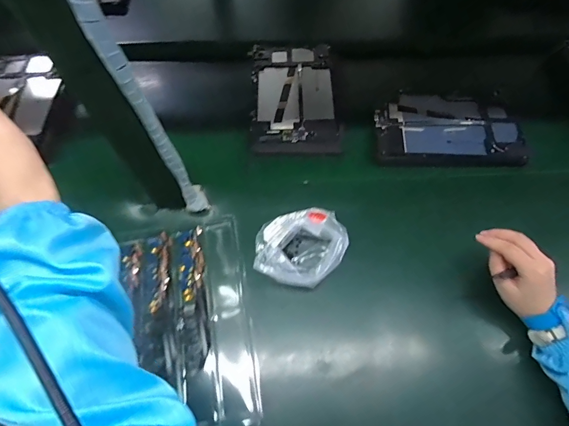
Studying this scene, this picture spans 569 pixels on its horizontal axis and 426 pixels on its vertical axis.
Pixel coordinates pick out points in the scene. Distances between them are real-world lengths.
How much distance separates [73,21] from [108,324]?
0.779 ft

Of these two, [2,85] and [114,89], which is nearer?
[114,89]

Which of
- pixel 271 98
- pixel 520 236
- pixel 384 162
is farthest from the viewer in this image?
pixel 271 98

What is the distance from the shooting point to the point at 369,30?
1457 mm

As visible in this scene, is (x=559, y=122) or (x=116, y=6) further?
(x=116, y=6)

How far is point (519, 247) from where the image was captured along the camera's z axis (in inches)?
15.80

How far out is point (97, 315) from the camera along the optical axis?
29.8 cm

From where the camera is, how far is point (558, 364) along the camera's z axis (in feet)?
1.248

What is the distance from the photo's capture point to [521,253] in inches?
15.67

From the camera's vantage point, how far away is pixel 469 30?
3.522 feet

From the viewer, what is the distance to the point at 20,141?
0.310 meters

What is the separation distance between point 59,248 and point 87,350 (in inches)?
3.20

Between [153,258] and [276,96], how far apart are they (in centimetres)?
34.4

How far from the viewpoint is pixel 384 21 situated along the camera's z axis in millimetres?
1370

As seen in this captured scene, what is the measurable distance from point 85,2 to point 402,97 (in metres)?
0.486

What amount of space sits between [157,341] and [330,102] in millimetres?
464

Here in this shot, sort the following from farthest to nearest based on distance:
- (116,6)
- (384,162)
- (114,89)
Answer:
1. (116,6)
2. (384,162)
3. (114,89)

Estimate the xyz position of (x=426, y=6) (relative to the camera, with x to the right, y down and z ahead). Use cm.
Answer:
(48.5, -70.5, 119.0)

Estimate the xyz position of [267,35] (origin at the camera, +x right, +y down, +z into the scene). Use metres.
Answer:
(-0.046, -0.502, 1.019)

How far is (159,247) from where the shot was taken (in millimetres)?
515

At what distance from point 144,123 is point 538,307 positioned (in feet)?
1.581

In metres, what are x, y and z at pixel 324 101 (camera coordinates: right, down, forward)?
(0.072, -0.198, 0.633)

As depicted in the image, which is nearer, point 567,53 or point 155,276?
point 155,276
